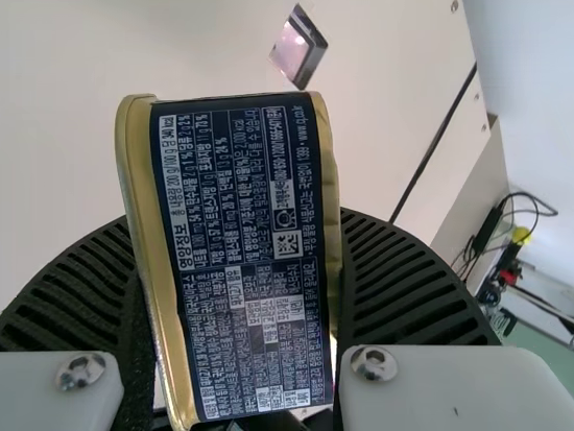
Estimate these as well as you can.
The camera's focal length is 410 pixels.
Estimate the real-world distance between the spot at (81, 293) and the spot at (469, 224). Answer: 118.8 cm
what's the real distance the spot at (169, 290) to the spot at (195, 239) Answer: 1.4 cm
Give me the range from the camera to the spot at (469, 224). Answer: 113.9 cm
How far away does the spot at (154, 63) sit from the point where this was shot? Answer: 25.9 cm
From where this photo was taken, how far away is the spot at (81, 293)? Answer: 8.8 cm
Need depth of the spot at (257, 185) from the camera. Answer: 9.4 cm
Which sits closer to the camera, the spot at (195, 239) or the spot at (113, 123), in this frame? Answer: the spot at (195, 239)
